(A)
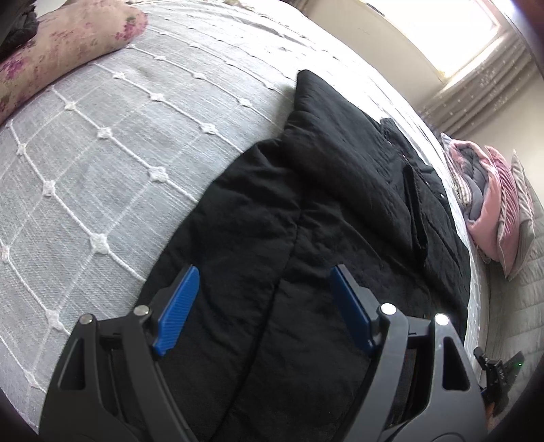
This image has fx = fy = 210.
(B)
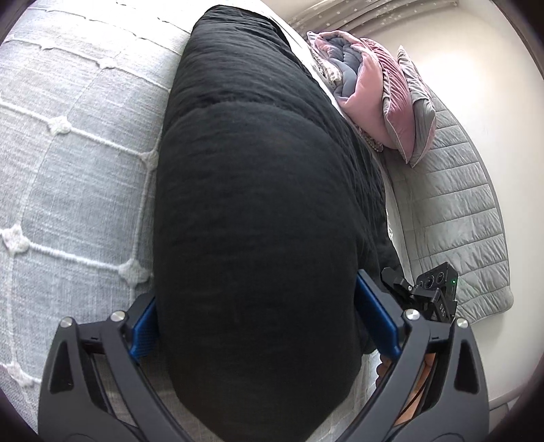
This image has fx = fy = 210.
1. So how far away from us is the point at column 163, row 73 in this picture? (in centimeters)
12.4
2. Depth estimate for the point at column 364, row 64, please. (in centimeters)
60.7
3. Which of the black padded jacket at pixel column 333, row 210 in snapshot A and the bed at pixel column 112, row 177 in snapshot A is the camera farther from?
black padded jacket
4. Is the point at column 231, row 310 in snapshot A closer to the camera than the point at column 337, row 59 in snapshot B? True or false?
True
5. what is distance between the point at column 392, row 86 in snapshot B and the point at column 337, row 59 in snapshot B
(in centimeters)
28.6
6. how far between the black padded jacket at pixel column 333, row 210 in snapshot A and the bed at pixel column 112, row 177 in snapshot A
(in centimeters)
18.1
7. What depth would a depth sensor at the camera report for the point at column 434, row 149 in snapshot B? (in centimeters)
82.4
